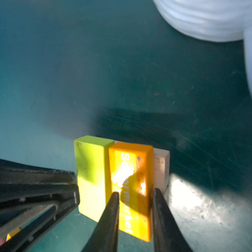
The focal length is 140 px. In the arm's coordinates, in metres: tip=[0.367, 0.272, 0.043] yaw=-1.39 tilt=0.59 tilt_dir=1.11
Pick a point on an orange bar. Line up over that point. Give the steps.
Orange bar: pixel (131, 167)
Going straight down, the gripper lands at: (130, 198)
Error right in the image: about 0.002 m
Error up in the image: about 0.020 m
Image right, in the arm's axes = (cos(yaw), sin(yaw)) = (cos(-1.39), sin(-1.39)) = (0.180, -0.984)
Image up, in the arm's axes = (-sin(yaw), cos(yaw)) = (0.984, 0.180)
Move = error right * image right + error up * image up = 0.002 * (0.180, -0.984) + 0.020 * (0.984, 0.180) = (0.020, 0.002) m
New position = tip + move = (0.367, 0.272) + (0.020, 0.002) = (0.387, 0.274) m
Distance to move = sqrt(0.020^2 + 0.002^2) = 0.02010 m
Lined up to begin with (within 0.02 m)? 0.02010 >= 0.02, so no
